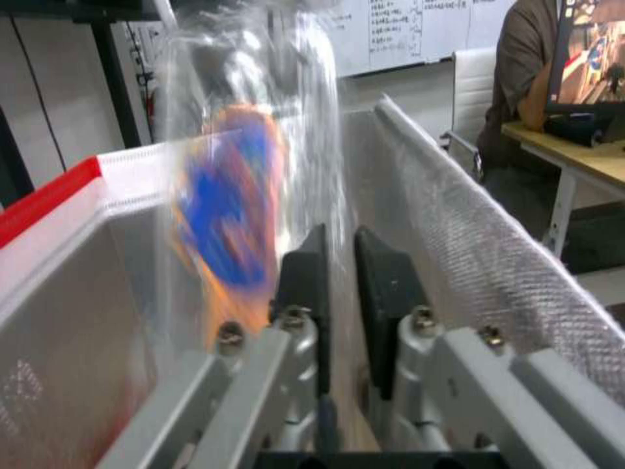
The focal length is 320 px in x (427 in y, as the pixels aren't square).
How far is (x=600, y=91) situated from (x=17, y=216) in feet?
3.975

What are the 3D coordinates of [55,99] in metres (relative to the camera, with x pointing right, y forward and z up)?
(-0.689, 0.840, 0.279)

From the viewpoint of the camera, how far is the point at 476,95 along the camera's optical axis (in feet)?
5.001

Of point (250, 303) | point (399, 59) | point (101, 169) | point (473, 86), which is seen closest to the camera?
point (250, 303)

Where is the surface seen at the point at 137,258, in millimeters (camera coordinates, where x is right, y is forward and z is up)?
(-114, 205, -10)

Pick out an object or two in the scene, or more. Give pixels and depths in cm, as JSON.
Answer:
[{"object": "box", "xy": [138, 254], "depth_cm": 20.5}]

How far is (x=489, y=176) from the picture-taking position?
129.3cm

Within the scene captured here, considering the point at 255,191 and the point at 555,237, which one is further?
the point at 555,237

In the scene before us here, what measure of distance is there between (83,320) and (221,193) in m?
0.102

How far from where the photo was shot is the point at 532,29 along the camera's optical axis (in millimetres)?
1096

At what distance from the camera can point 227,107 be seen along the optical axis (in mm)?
165

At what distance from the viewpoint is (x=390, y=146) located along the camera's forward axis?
0.685 feet

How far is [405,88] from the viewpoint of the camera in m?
2.426

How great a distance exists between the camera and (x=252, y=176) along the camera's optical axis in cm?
15.5

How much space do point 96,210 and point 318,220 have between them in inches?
5.48

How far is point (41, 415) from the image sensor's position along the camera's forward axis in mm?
156

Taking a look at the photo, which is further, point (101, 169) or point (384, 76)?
point (384, 76)

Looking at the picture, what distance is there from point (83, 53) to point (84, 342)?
3.584 feet
